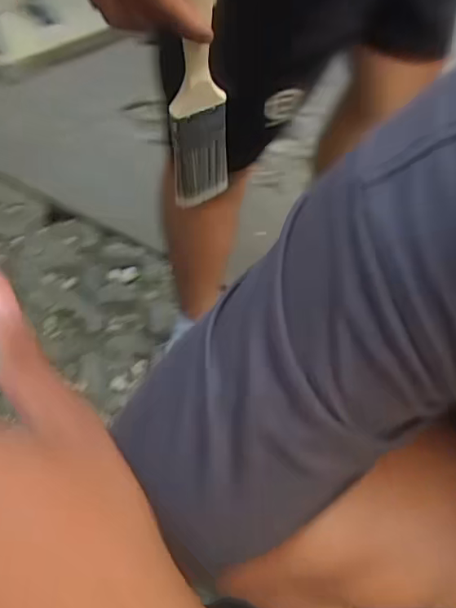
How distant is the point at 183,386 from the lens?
0.858 ft

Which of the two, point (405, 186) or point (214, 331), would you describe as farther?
point (214, 331)

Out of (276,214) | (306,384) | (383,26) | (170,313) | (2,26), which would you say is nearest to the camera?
(306,384)

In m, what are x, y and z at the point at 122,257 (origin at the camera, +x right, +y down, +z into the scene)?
(-0.248, -0.106, 1.250)

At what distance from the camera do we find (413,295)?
0.188m

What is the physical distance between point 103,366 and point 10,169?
1.035 metres

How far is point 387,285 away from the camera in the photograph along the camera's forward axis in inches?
7.50

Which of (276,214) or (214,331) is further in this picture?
(276,214)

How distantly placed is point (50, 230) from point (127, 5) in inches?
37.70

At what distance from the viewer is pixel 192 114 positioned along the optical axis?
44.7cm

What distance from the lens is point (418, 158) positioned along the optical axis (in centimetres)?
19.5

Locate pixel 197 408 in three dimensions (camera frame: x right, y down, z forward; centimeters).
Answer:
(-1.4, 4.9, 24.4)

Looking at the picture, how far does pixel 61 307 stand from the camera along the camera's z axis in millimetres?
1127

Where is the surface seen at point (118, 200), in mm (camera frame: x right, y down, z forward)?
(-392, -365, 1911)

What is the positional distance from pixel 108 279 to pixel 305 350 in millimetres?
1030

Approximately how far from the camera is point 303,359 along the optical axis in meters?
0.215

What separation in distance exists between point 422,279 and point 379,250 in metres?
0.018

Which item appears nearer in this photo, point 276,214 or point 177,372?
point 177,372

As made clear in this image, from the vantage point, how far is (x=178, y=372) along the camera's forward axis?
27.3 cm

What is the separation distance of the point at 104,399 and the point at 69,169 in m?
1.093

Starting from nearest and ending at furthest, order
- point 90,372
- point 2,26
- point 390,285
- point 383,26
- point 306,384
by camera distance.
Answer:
point 390,285
point 306,384
point 383,26
point 90,372
point 2,26

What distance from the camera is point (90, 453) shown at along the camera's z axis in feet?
0.570

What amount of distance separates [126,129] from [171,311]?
2.618 ft
